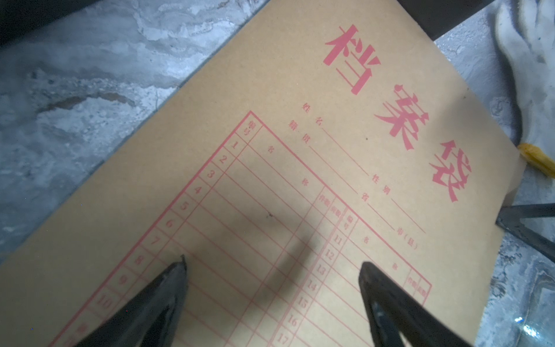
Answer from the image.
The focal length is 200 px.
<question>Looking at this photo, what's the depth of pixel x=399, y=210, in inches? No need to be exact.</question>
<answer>5 in.</answer>
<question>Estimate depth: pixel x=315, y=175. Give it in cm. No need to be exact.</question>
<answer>12 cm.</answer>
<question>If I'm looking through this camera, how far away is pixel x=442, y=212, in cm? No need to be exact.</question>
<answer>15 cm.</answer>
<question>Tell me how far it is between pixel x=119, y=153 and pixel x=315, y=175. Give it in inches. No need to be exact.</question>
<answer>4 in.</answer>
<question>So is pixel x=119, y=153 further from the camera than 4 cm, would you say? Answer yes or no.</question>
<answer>Yes.</answer>
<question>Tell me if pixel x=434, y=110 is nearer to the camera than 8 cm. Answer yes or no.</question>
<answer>No.</answer>
